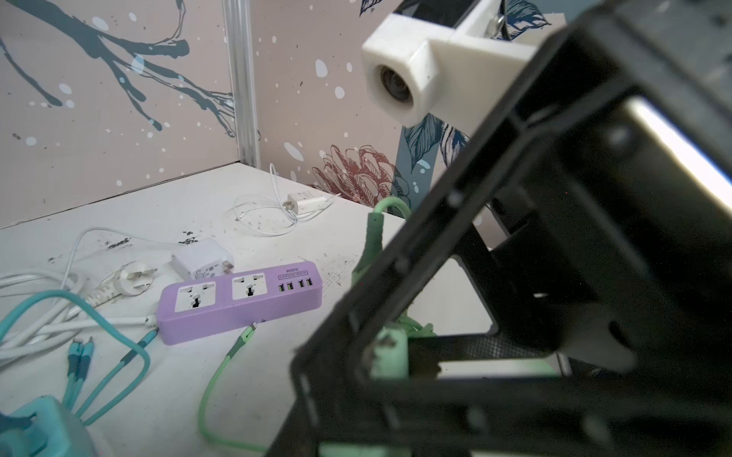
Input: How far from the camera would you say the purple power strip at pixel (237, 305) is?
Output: roughly 259 millimetres
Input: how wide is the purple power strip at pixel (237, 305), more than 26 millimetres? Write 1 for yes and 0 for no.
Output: 1
